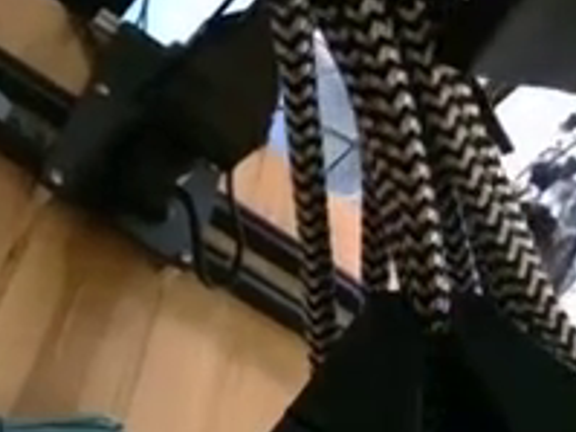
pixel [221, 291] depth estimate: 28 in
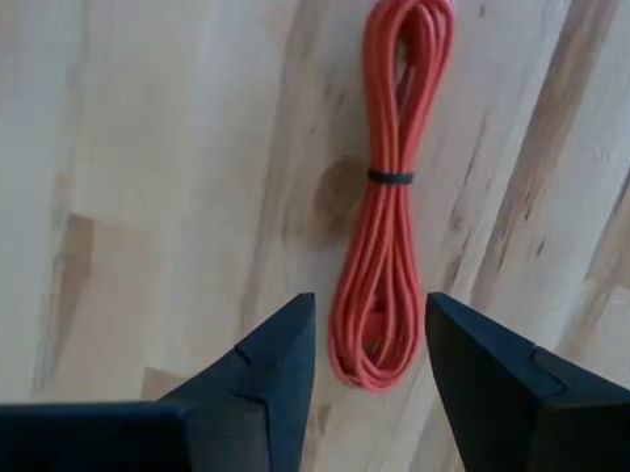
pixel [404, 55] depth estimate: 6 in
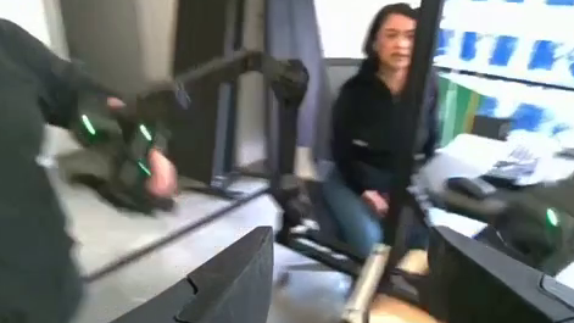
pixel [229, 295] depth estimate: 3 in
